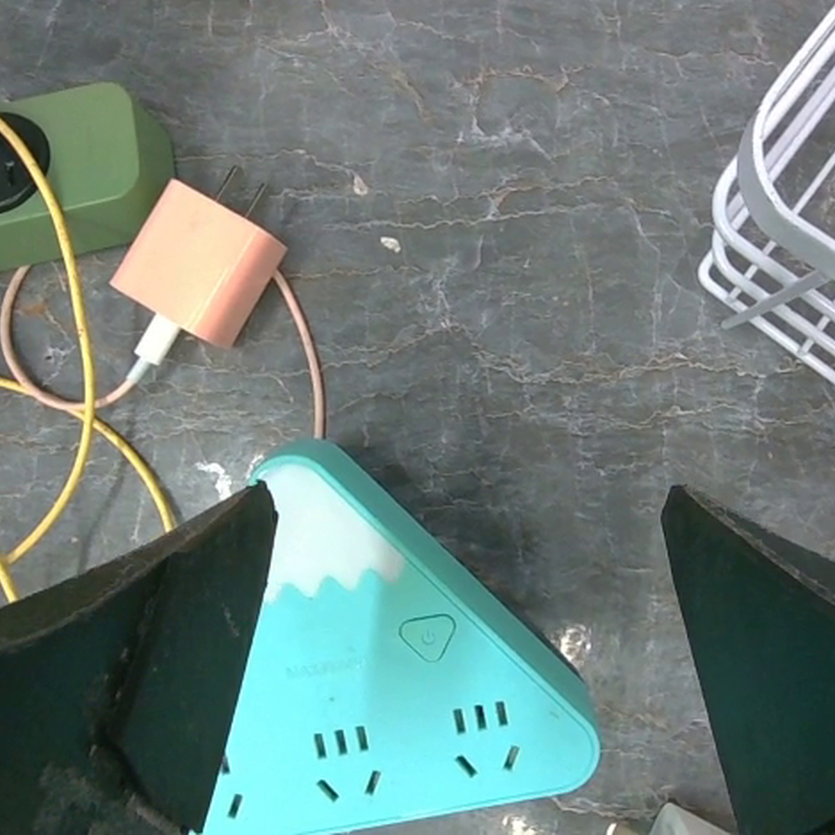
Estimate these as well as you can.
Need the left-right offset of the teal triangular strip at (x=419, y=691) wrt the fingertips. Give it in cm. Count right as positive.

-1.5

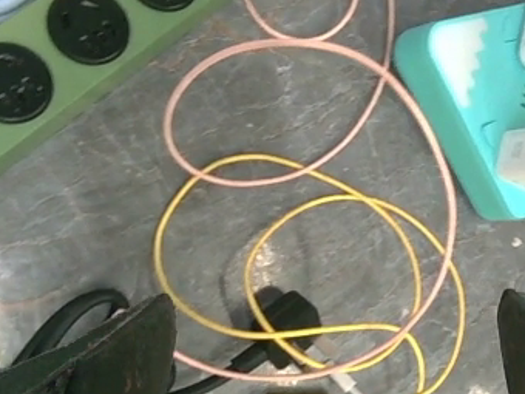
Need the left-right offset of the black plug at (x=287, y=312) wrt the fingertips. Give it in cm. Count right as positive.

-2.7

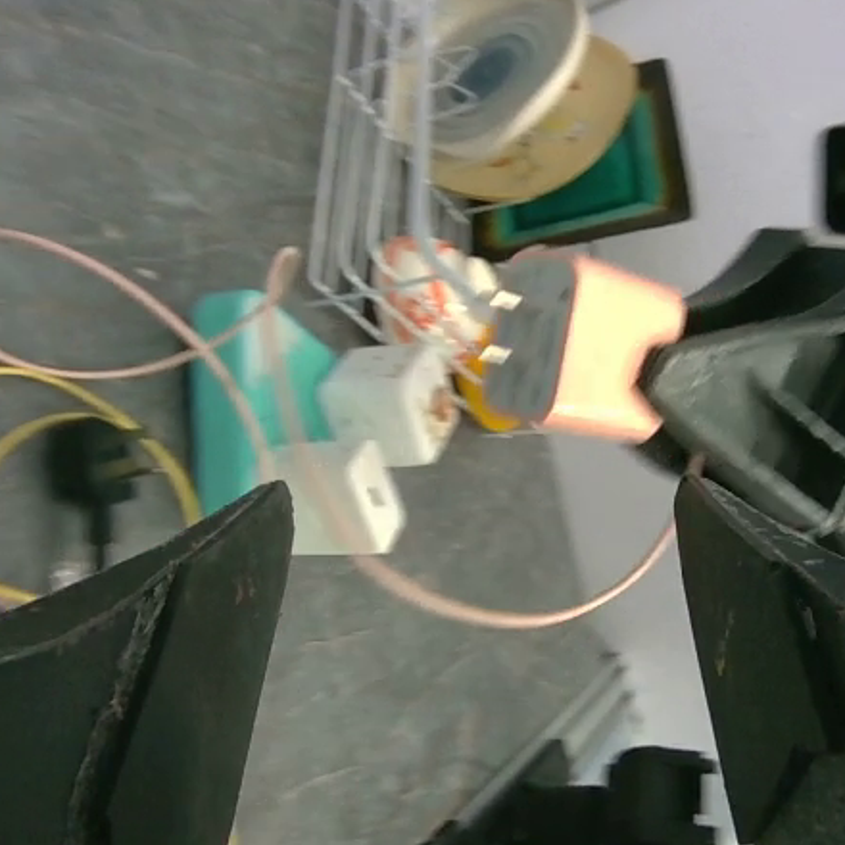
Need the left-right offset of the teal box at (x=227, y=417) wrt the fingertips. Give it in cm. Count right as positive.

-12.8

